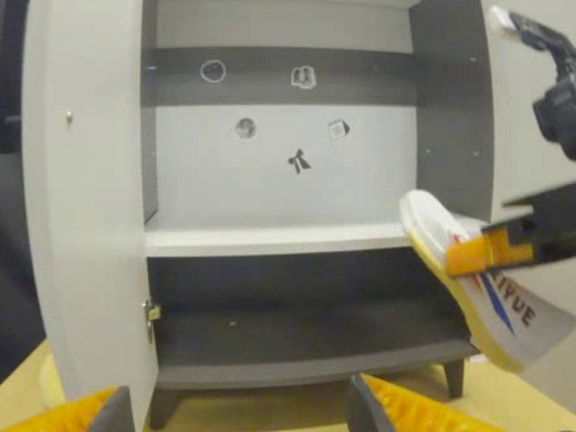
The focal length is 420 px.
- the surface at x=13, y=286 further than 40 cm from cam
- Yep
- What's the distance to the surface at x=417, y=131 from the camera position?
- Approximately 80.2 cm.
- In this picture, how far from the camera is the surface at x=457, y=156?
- It's roughly 65.2 cm from the lens.
